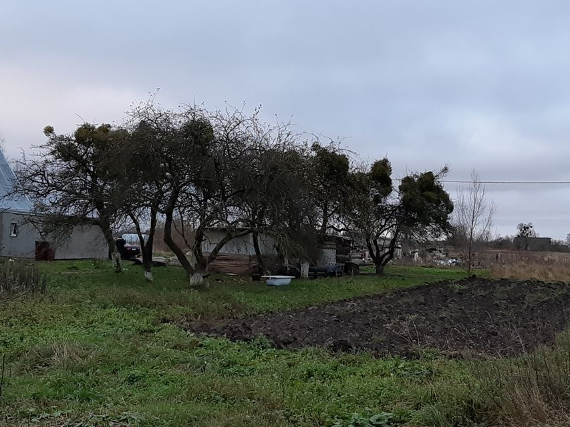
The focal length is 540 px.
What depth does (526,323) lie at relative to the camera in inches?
513

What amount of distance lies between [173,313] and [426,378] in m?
7.24

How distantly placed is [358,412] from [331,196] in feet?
66.7

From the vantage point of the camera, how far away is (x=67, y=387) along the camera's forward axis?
6.23 m

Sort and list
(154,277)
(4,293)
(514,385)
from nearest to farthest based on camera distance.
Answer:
(514,385) < (4,293) < (154,277)

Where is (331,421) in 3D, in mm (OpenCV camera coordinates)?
(460, 2055, 5317)

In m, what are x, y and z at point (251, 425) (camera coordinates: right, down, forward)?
(-0.31, 2.00, 5.08)

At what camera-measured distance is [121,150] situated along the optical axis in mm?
17850

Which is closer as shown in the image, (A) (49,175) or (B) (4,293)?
(B) (4,293)

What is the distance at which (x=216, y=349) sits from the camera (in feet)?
28.9

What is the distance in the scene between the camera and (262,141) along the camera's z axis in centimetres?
1874

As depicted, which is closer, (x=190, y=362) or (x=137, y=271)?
(x=190, y=362)

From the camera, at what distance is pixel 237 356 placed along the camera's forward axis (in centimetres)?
823

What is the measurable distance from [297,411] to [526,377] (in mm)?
2273

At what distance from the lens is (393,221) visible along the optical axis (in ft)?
97.3

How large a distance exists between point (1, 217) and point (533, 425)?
30820 mm

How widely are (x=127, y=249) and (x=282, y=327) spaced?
2615 cm

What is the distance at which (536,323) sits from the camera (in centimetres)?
1284

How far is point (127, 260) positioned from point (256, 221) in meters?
17.7

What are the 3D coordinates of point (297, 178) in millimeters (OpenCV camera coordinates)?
(445, -1229, 18935)

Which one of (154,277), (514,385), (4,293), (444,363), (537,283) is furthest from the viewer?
(537,283)

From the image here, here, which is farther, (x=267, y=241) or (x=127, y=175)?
(x=267, y=241)

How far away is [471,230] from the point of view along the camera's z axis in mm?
33235
